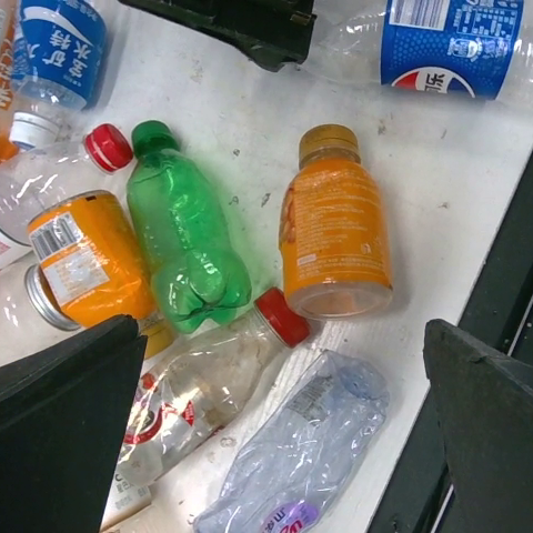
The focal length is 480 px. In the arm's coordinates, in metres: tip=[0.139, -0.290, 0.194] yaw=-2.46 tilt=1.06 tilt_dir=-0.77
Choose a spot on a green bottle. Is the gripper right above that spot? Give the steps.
Green bottle: pixel (185, 233)
Going straight down, the gripper lands at: (350, 340)
Gap right in the image ≈ -0.093 m
Gap up in the image ≈ 0.064 m
Image right, in the arm's axes = (cos(yaw), sin(yaw)) = (cos(-2.46), sin(-2.46)) = (-0.777, -0.630)
Image up, in the arm's axes = (-sin(yaw), cos(yaw)) = (0.630, -0.777)
Move = gap right * image right + gap up * image up = -0.093 * (-0.777, -0.630) + 0.064 * (0.630, -0.777) = (0.113, 0.009) m
Goal = tip + move = (0.139, -0.290) + (0.113, 0.009) = (0.252, -0.281) m
Distance to move = sqrt(0.113^2 + 0.009^2) = 0.113 m
Lined up (within 0.02 m)? 0.113 >= 0.02, so no
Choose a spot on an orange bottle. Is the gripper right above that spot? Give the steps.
Orange bottle: pixel (334, 222)
Going straight down, the gripper lands at: (350, 340)
Gap right in the image ≈ 0.001 m
Gap up in the image ≈ 0.063 m
Image right, in the arm's axes = (cos(yaw), sin(yaw)) = (cos(-2.46), sin(-2.46)) = (-0.777, -0.630)
Image up, in the arm's axes = (-sin(yaw), cos(yaw)) = (0.630, -0.777)
Move = gap right * image right + gap up * image up = 0.001 * (-0.777, -0.630) + 0.063 * (0.630, -0.777) = (0.039, -0.050) m
Goal = tip + move = (0.139, -0.290) + (0.039, -0.050) = (0.178, -0.340) m
Distance to move = sqrt(0.039^2 + (-0.050)^2) = 0.063 m
Lined up (within 0.02 m)? 0.063 >= 0.02, so no
